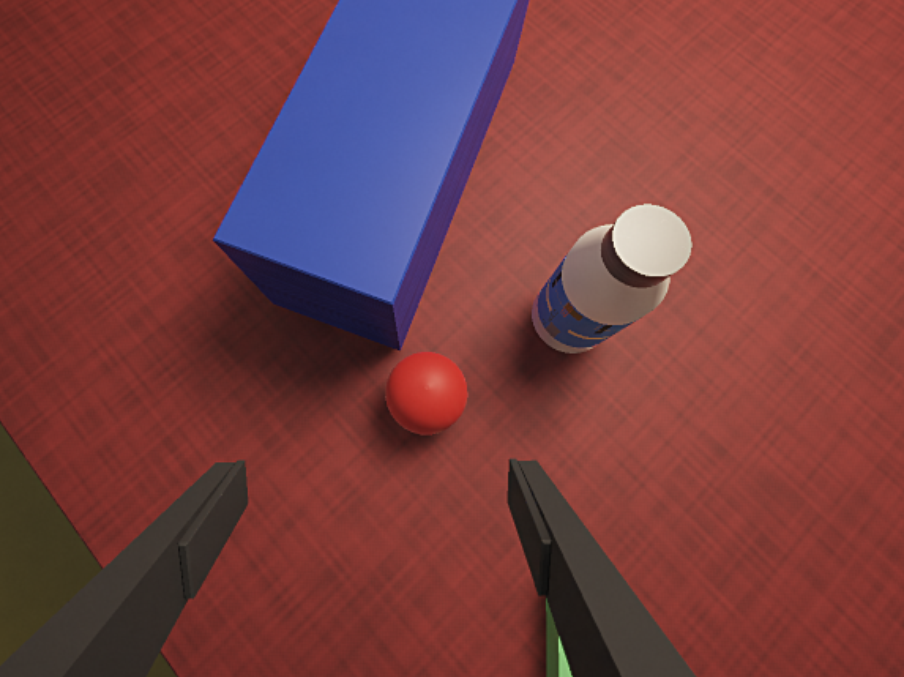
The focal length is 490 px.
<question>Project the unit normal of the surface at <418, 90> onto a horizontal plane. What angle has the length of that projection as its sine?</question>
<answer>0°</answer>
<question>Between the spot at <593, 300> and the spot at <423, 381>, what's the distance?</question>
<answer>0.086 meters</answer>
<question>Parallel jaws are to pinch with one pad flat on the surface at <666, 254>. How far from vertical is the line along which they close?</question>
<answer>0°</answer>
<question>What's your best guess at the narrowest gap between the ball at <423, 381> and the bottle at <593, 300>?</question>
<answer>0.054 meters</answer>
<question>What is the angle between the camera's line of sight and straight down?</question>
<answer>14°</answer>
